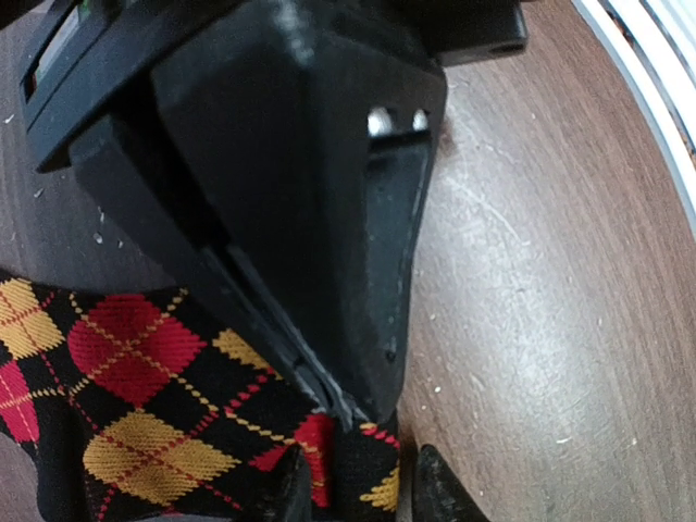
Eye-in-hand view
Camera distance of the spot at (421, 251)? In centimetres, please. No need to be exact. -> 10
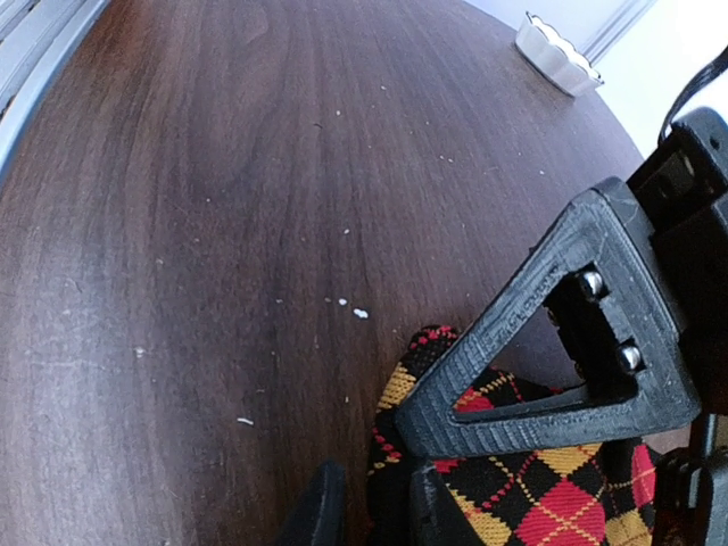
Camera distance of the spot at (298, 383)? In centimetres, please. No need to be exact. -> 11
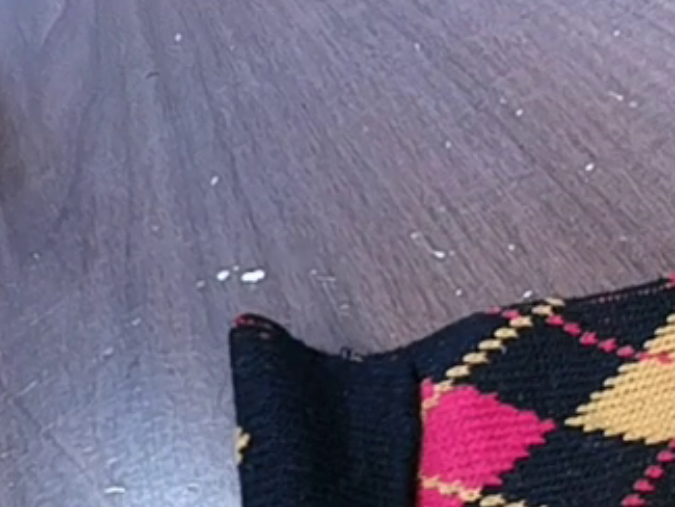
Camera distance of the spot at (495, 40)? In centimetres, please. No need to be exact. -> 17
